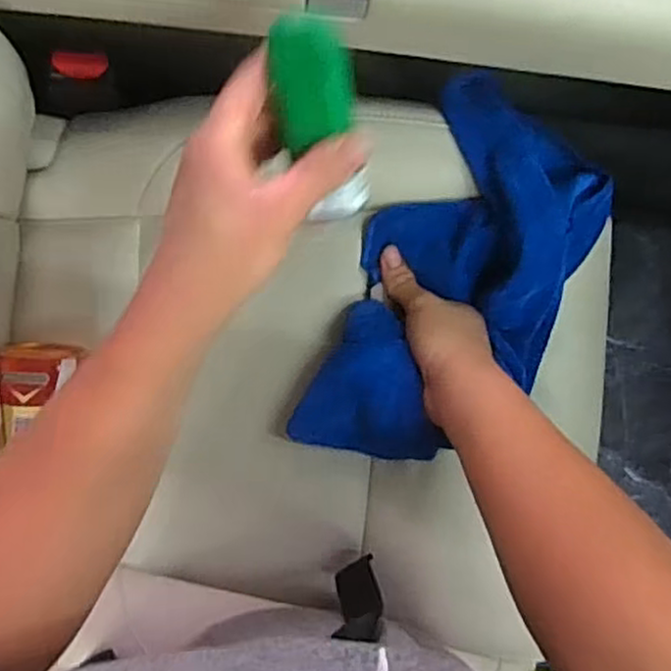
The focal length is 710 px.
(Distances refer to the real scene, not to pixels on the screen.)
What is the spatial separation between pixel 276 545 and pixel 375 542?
8.3 centimetres

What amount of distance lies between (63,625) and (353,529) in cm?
25.4

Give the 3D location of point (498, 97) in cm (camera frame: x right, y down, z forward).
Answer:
(12.0, -17.5, 52.5)

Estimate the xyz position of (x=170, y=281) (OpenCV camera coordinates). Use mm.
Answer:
(-83, -27, 359)

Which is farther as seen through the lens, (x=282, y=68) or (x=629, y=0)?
(x=629, y=0)

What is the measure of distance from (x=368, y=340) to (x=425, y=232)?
0.317ft

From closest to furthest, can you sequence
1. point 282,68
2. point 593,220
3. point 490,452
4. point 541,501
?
point 282,68 < point 541,501 < point 490,452 < point 593,220

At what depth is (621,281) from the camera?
87.8 centimetres

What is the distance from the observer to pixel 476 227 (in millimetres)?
529

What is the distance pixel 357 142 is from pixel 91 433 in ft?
0.665

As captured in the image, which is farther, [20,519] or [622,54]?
[622,54]

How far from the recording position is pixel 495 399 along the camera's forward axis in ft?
1.470

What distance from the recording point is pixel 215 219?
349mm

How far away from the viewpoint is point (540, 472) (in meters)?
0.397

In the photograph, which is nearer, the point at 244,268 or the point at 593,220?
the point at 244,268

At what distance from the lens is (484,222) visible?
1.754 feet

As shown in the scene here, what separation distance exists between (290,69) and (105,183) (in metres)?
0.288

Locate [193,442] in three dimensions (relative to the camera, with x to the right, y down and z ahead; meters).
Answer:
(-0.118, 0.090, 0.594)

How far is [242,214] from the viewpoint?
34.9cm

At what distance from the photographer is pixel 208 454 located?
59.4cm

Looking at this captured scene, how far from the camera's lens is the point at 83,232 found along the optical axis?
58.6 cm

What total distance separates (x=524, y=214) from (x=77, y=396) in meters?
0.317

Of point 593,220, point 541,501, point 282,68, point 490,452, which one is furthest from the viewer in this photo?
point 593,220
